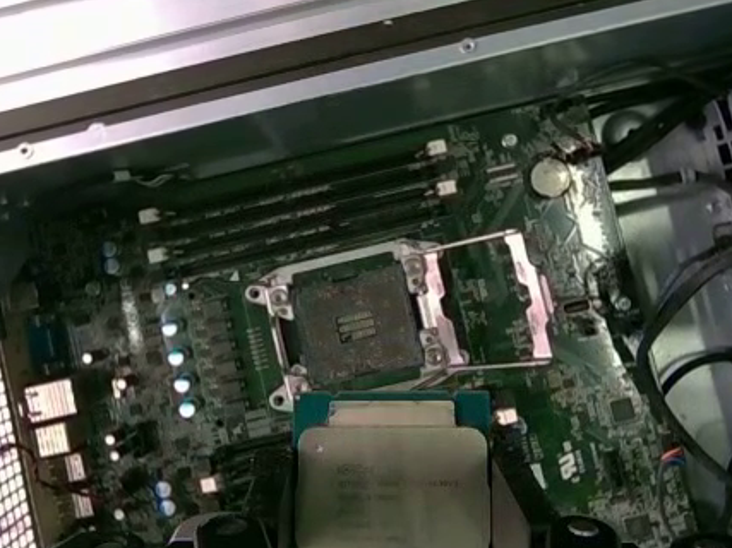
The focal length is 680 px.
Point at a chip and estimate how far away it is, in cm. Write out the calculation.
Position in the image: (357, 322)
Endpoints: (298, 337), (414, 314)
Size in pixels = √((414 − 298)² + (337 − 314)²) = 118 px
Real size ≈ 6.0 cm
Distance = focal length × real size ÷ size in pixels = 680 × 6.0 ÷ 118 = 34.6 cm
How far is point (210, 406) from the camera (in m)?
0.344
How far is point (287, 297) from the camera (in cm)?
34.3
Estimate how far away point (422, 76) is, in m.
0.211
